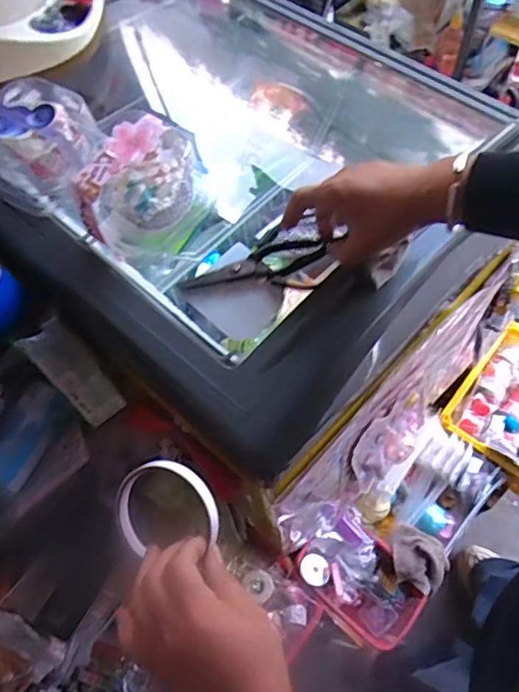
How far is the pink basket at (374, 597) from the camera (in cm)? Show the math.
Opposite edges: (315, 538), (397, 646)
Actual size ≈ 23.9 cm
Apparent size = sqrt((397 - 315)^2 + (646 - 538)^2) = 136 px
Focal length ≈ 540 px
Depth = focal length * actual size / apparent size = 540 * 23.9 / 136 = 94.9 cm
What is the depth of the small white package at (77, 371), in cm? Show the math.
Opposite edges: (42, 325), (120, 410)
Actual size ≈ 12.7 cm
Apparent size = sqrt((120 - 42)^2 + (410 - 325)^2) = 115 px
Depth = focal length * actual size / apparent size = 540 * 12.7 / 115 = 59.6 cm
